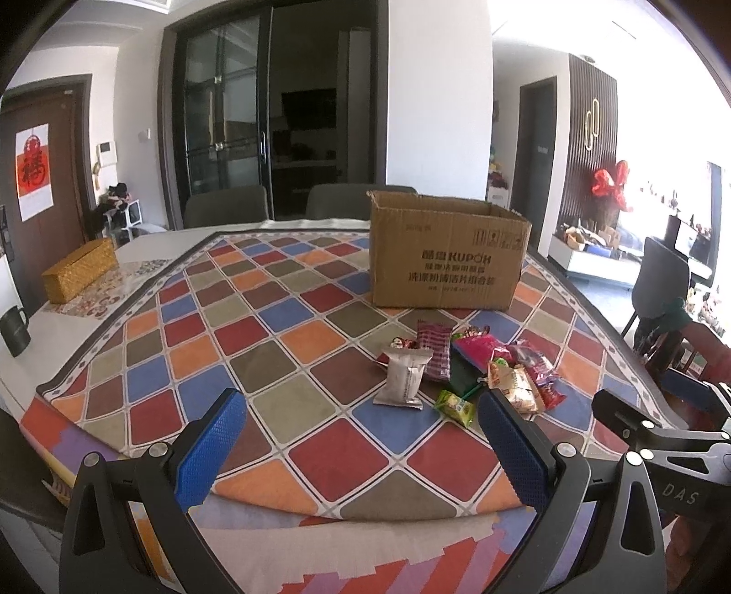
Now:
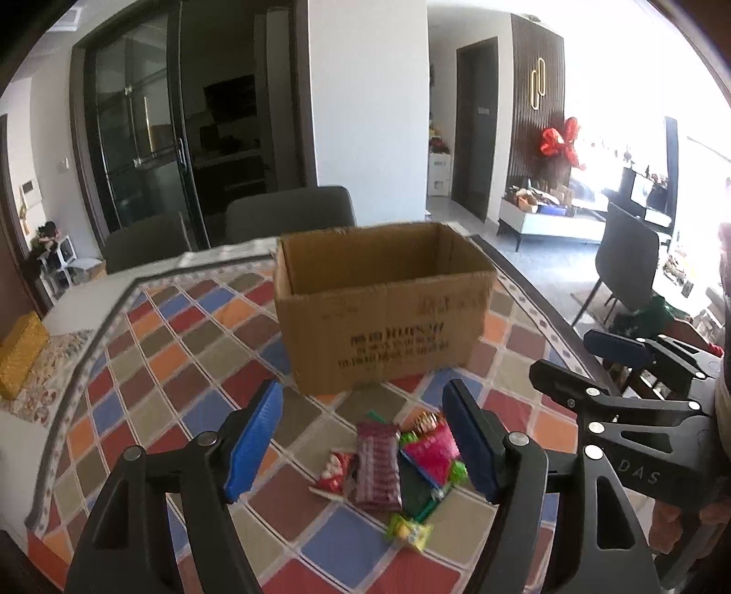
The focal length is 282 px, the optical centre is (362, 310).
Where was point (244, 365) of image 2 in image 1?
[322, 286]
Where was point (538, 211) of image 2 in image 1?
[585, 250]
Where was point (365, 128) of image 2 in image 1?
[433, 148]
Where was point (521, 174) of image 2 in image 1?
[573, 213]
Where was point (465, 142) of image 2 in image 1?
[523, 179]
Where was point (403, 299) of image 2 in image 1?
[463, 227]
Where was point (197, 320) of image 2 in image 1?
[279, 259]
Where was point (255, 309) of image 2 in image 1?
[334, 257]
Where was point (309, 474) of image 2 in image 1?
[371, 355]
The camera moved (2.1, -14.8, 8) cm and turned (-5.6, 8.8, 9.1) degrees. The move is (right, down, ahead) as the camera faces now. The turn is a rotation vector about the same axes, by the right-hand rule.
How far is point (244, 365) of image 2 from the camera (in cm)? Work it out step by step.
Match in image 1: (322, 286)
Lens distortion: too large to triangulate
Depth ≈ 37.5 cm
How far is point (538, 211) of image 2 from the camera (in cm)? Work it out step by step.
Match in image 1: (585, 250)
Lens distortion: too large to triangulate
Depth ≈ 192.5 cm
